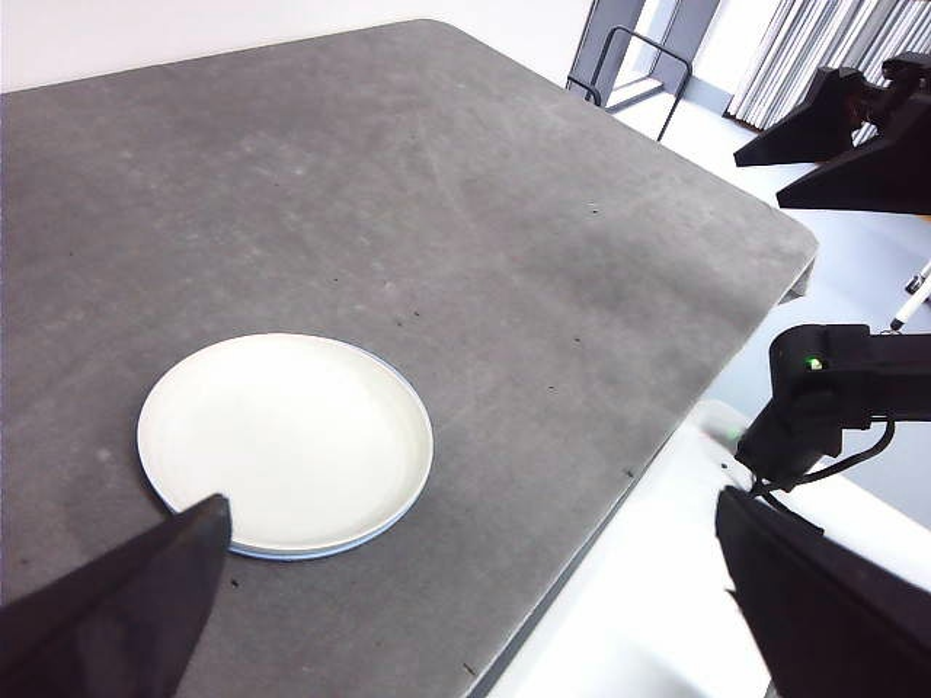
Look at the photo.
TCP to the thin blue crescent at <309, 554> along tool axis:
10.3 in
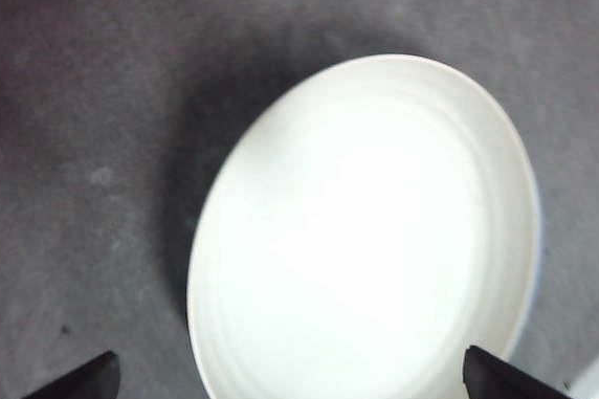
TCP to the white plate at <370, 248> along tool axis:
5.2 in
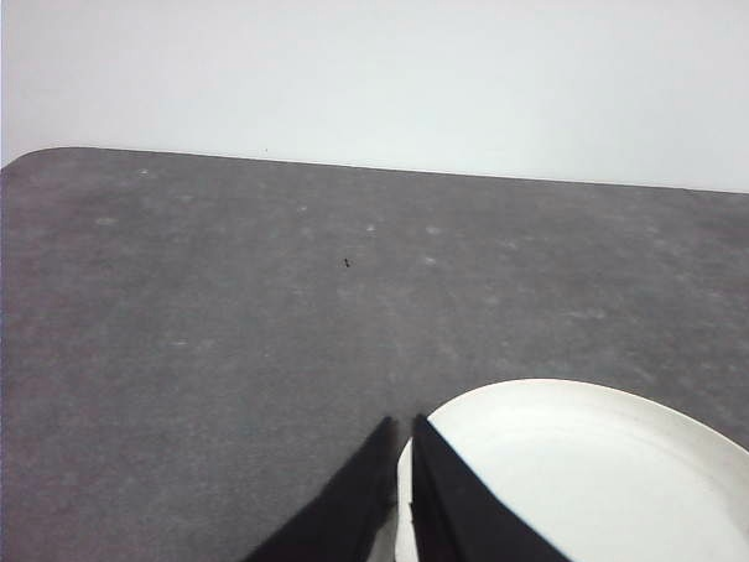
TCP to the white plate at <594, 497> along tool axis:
5.2 in
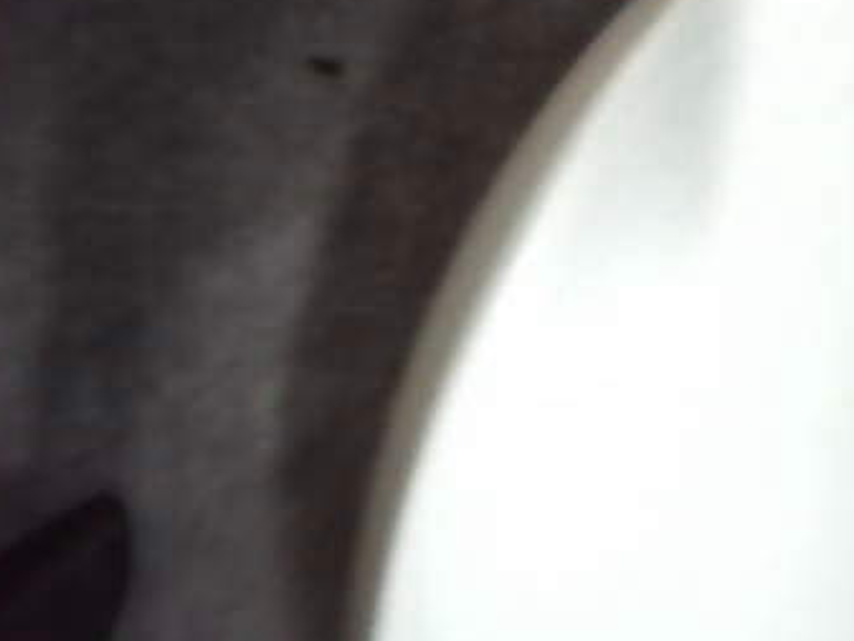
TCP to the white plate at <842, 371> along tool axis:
2.8 in
